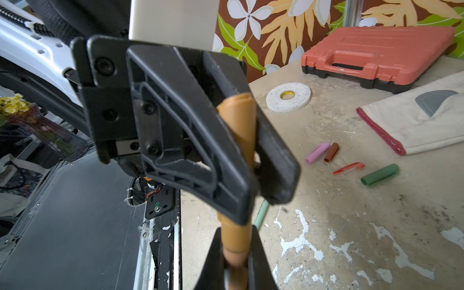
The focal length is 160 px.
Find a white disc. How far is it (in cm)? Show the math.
Location: (279, 105)
Opposite edges: (266, 100), (310, 95)
Apparent size = √((310 − 266)² + (100 − 95)²) = 44 px
Real size ≈ 11.9 cm
Distance from the camera = focal length × real size / apparent size = 160 × 11.9 / 44 = 43.3 cm
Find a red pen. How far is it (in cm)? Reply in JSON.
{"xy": [358, 165], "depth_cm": 28.8}
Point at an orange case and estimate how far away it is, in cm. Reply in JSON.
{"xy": [385, 55], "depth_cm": 36.5}
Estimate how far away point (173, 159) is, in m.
0.090
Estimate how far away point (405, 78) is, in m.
0.327
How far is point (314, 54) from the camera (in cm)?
47.1
